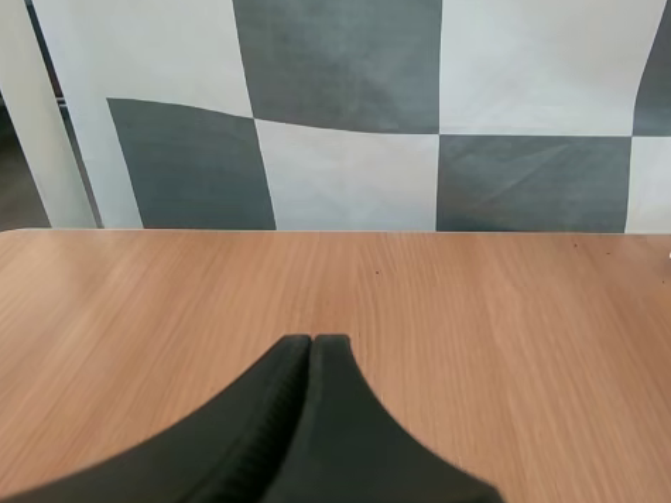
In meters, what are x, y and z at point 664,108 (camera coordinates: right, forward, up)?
(0.256, 0.406, 0.112)

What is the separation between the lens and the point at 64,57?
0.473 metres

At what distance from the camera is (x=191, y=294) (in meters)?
0.434

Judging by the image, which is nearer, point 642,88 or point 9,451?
point 9,451

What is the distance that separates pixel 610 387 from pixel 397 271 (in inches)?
7.28

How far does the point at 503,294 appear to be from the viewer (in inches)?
15.87

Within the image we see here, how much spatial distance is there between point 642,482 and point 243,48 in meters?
0.397

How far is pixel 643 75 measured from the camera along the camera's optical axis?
39.6 cm

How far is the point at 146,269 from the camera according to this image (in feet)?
1.563

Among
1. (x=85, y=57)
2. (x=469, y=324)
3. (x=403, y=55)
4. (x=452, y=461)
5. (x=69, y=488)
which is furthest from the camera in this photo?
(x=85, y=57)

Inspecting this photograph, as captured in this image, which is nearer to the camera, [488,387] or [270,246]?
[488,387]

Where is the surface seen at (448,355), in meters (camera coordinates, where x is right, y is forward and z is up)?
(0.073, 0.348, -0.067)

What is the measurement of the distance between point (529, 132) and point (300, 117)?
186 mm

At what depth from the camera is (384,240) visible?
488 millimetres

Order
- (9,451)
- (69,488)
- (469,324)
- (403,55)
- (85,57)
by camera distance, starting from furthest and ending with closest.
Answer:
(85,57), (403,55), (469,324), (9,451), (69,488)

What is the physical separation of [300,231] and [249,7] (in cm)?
19.0

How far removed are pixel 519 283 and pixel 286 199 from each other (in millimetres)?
216

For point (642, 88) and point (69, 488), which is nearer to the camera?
point (69, 488)

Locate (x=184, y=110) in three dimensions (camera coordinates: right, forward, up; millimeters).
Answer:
(-126, 477, 118)

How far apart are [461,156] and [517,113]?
55mm

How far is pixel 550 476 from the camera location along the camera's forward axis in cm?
26.1

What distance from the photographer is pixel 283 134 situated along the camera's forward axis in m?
0.470

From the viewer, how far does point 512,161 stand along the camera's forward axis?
441 millimetres
